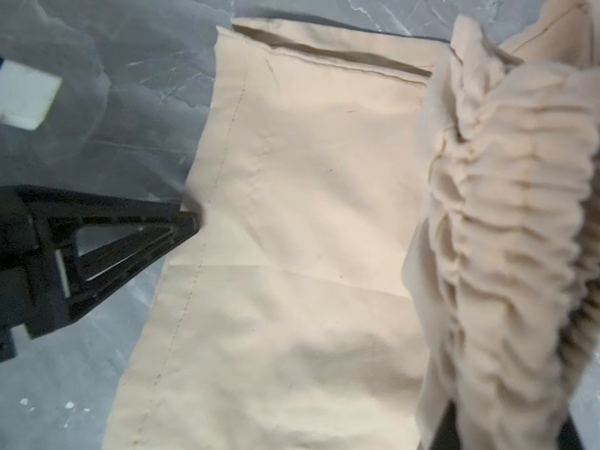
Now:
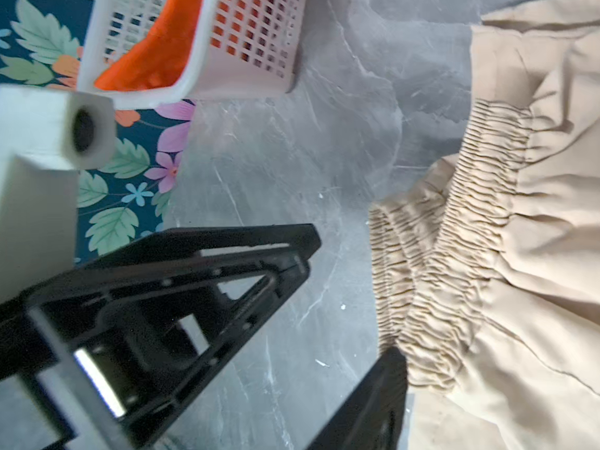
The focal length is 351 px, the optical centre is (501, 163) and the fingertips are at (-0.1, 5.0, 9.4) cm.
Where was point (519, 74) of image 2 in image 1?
[268, 88]
